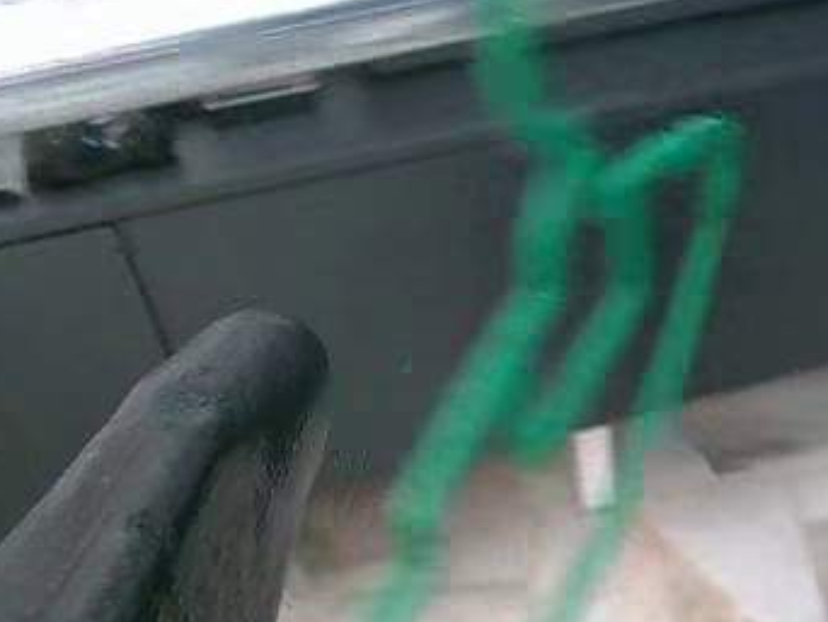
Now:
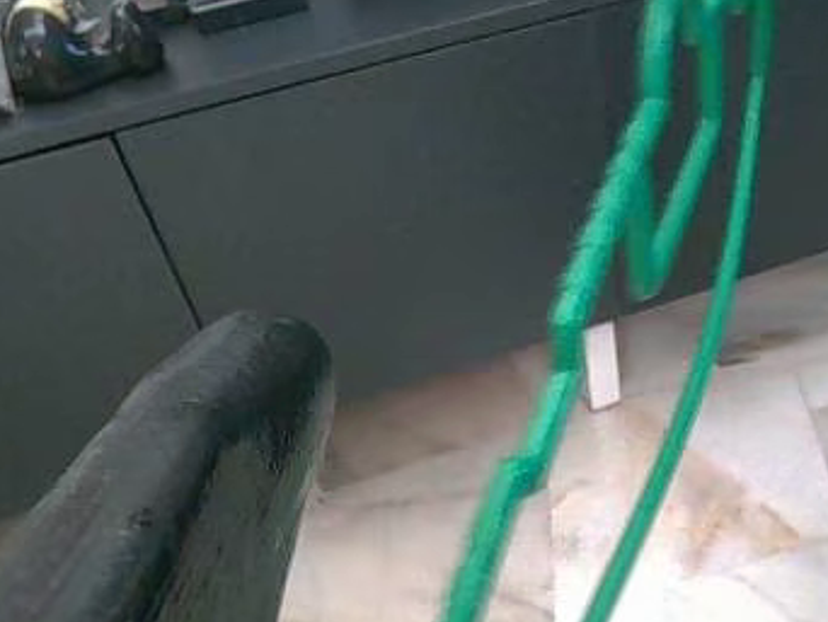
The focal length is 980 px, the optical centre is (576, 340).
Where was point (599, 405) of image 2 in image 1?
[591, 507]
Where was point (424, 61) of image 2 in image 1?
[424, 168]
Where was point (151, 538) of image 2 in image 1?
on the gripper
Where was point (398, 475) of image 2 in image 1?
[384, 566]
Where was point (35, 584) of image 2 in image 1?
on the gripper
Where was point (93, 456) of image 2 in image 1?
on the gripper
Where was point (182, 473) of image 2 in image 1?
on the gripper
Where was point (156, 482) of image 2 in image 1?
on the gripper
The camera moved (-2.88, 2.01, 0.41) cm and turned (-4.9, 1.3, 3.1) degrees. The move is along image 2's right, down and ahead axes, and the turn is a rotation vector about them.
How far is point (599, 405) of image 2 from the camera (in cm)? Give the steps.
Match in image 1: (591, 507)
Lens distortion: small
Corrected for the turn = (591, 507) rotated by (4.9, -1.3, -3.1) degrees = (575, 421)
Disparity in x = 575 − 599 = -24 px
Pixels from centre = 575 − 576 = -1 px
Depth = (focal length × move right − pixels from centre × move ahead) / disparity = (980 × (-2.88) − (-1) × 0.41) / (-24) = (-2822.4 − (-0.41)) / (-24) = -2821.99 / (-24) = 117.6 cm
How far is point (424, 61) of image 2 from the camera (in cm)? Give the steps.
Match in image 1: (424, 168)
Lens distortion: small
Corrected for the turn = (424, 168) rotated by (4.9, -1.3, -3.1) degrees = (386, 89)
Disparity in x = 386 − 424 = -38 px
Pixels from centre = 386 − 576 = -190 px
Depth = (focal length × move right − pixels from centre × move ahead) / disparity = (980 × (-2.88) − (-190) × 0.41) / (-38) = (-2822.4 − (-77.9)) / (-38) = -2744.5 / (-38) = 72.2 cm
